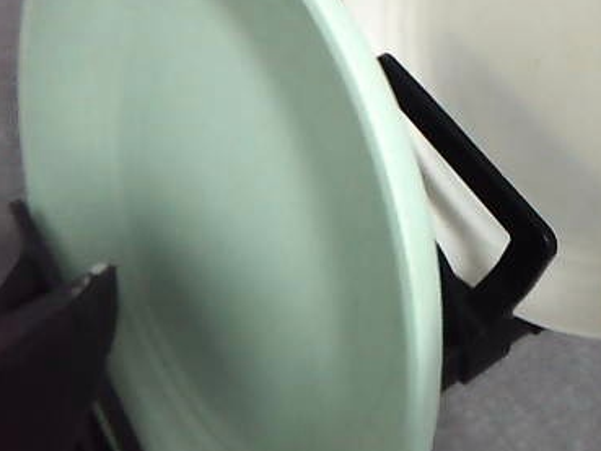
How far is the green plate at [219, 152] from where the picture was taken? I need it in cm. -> about 22.5 cm
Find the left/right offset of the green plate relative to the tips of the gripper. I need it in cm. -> 4.6 cm left
